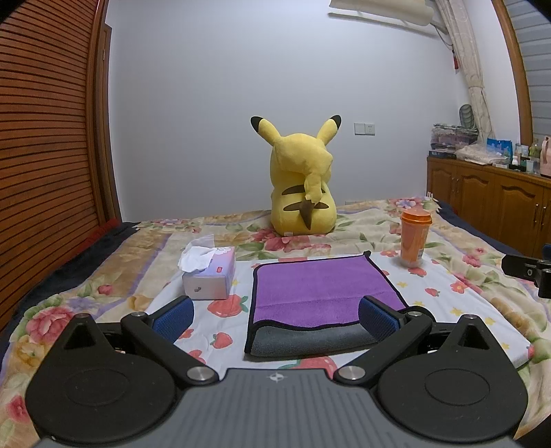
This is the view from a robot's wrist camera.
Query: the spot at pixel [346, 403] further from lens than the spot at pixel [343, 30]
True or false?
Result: false
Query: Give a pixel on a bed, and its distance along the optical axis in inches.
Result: [121, 262], 26 inches
